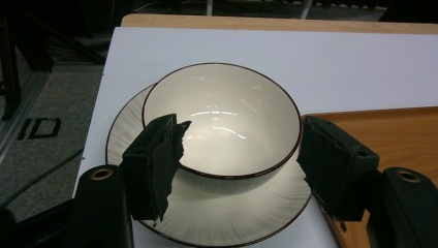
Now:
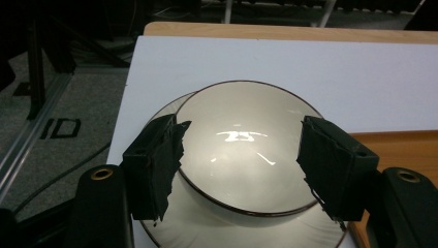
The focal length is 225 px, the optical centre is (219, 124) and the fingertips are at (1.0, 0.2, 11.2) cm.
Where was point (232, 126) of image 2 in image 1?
[206, 107]
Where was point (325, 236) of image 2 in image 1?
[292, 202]
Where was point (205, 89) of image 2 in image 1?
[175, 72]
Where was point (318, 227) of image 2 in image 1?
[287, 196]
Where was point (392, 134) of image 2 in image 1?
[358, 113]
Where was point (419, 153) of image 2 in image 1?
[383, 130]
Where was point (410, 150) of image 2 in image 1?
[375, 127]
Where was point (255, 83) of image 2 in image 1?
[228, 65]
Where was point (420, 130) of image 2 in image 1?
[384, 109]
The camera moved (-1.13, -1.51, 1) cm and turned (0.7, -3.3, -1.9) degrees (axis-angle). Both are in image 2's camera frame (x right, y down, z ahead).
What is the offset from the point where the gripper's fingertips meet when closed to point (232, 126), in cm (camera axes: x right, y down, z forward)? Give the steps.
Match in image 1: (206, 107)
Lens distortion: small
Without the rotation = (206, 107) rotated by (-0.7, 3.3, 1.9) degrees = (220, 110)
Parallax in y = 110 - 126 = -16 px
Pixels from centre = 110 - 124 = -14 px
Depth = (focal length × move down - pixels from centre × move ahead) / parallax = (225 × (-1.51) - (-14) × 1) / (-16) = (-339.75 - (-14)) / (-16) = -325.75 / (-16) = 20.4 cm
Right of the camera = (x - centre x) × depth / focal length = (232 - 219) × 20.4 / 225 = 1.2 cm
Down from the camera = (y - centre y) × depth / focal length = (126 - 124) × 20.4 / 225 = 0.2 cm
From the fingertips = (right, down, depth) - fingertips = (1.2, 0.2, 20.4) - (1.0, 0.2, 11.2) = (0.2, 0.0, 9.2) cm
Between the fingers? no
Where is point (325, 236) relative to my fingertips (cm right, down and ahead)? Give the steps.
Match in image 1: (292, 202)
Lens distortion: small
Without the rotation = (292, 202) rotated by (-0.7, 3.3, 1.9) degrees = (304, 209)
Parallax in y = 209 - 236 = -27 px
Pixels from centre = 209 - 124 = 85 px
Depth = (focal length × move down - pixels from centre × move ahead) / parallax = (225 × (-1.51) - 85 × 1) / (-27) = (-339.75 - 85) / (-27) = -424.75 / (-27) = 15.7 cm
Right of the camera = (x - centre x) × depth / focal length = (325 - 219) × 15.7 / 225 = 7.4 cm
Down from the camera = (y - centre y) × depth / focal length = (236 - 124) × 15.7 / 225 = 7.8 cm
From the fingertips = (right, down, depth) - fingertips = (7.4, 7.8, 15.7) - (1.0, 0.2, 11.2) = (6.4, 7.6, 4.5) cm
Between the fingers? no
